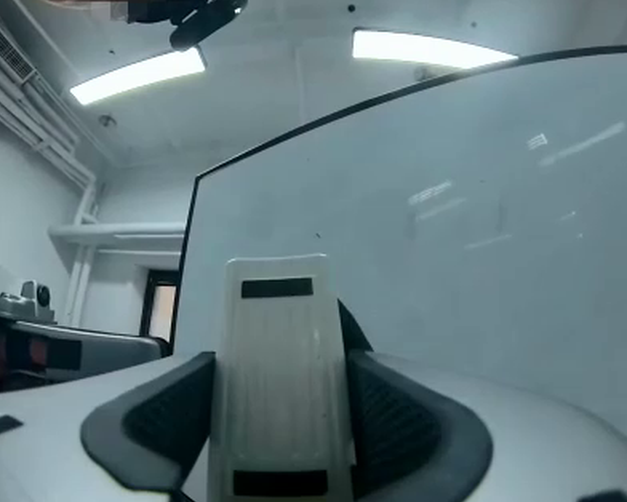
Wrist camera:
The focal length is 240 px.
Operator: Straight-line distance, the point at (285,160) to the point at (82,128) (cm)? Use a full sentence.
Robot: A string stretched from the point at (285,160) to the point at (82,128) would measure 302.0 cm.
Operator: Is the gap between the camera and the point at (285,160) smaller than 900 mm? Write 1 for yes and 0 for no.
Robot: 1
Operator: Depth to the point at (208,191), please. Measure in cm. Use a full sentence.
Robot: In this image, the depth of the point at (208,191) is roughly 63.2 cm.
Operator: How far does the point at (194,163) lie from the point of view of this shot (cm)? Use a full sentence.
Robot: The point at (194,163) is at a depth of 252.1 cm.
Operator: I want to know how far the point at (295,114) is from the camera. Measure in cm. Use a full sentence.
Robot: The point at (295,114) sits 220.8 cm from the camera.
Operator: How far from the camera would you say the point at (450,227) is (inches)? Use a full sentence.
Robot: Relative to the camera, the point at (450,227) sits at a depth of 12.9 in.
